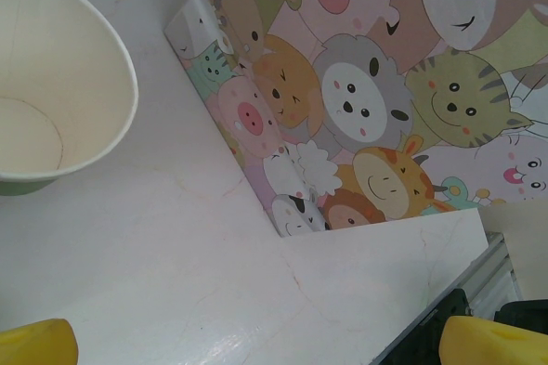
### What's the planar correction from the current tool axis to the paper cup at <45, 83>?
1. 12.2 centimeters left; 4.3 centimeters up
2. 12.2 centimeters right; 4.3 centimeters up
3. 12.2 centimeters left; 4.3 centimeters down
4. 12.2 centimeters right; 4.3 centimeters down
1

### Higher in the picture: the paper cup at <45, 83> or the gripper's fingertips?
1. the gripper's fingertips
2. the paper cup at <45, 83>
2

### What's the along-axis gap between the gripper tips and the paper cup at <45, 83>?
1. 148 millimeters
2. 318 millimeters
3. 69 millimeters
1

